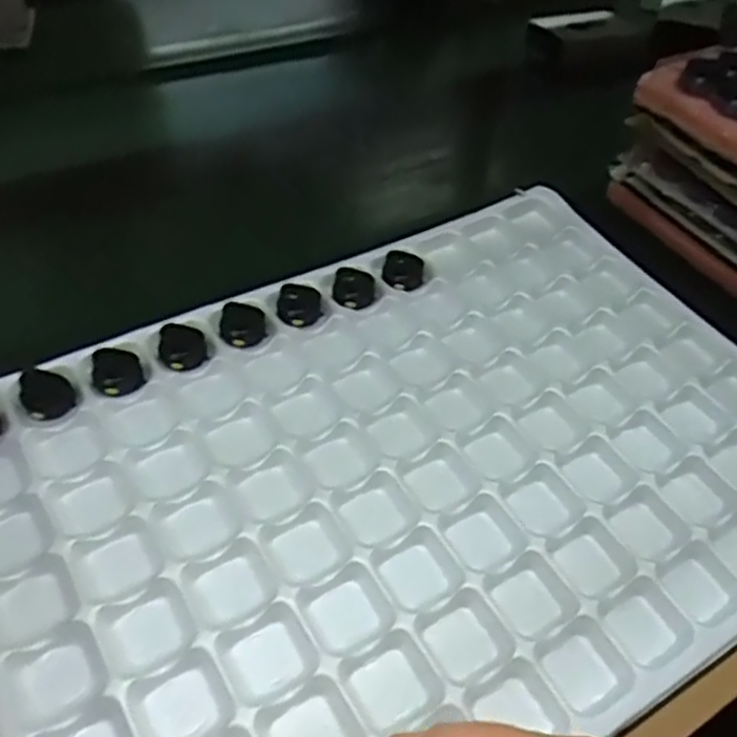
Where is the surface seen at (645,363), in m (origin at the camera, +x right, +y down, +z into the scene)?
(0.194, -0.003, 0.527)

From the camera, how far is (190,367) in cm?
49.6

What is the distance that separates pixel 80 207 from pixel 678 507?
0.811m

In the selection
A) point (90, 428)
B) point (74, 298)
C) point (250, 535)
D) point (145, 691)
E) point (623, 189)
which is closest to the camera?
point (145, 691)

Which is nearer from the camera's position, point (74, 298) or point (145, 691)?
point (145, 691)

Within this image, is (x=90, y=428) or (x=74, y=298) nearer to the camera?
(x=90, y=428)

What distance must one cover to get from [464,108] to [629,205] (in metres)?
0.517

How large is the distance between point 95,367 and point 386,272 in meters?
0.220

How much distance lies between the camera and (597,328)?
0.541 meters

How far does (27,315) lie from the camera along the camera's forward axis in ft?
3.340

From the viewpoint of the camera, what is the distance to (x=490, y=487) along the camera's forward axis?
439 millimetres

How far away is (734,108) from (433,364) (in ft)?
0.908

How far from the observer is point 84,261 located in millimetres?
1001

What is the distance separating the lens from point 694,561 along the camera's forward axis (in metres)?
0.422

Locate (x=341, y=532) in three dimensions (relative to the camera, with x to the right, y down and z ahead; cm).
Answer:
(-1.5, 9.1, 41.6)

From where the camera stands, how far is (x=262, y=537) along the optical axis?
1.336 ft

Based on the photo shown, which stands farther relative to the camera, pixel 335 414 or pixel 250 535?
pixel 335 414

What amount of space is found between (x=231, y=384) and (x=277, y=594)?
15.0 centimetres

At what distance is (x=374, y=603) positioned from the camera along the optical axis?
0.389 metres

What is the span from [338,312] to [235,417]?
11.7cm

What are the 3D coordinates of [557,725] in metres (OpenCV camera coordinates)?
(0.091, 0.172, 0.360)

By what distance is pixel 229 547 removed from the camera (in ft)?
1.312

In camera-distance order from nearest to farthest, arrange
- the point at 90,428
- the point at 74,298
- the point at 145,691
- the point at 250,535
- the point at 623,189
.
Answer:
1. the point at 145,691
2. the point at 250,535
3. the point at 90,428
4. the point at 623,189
5. the point at 74,298
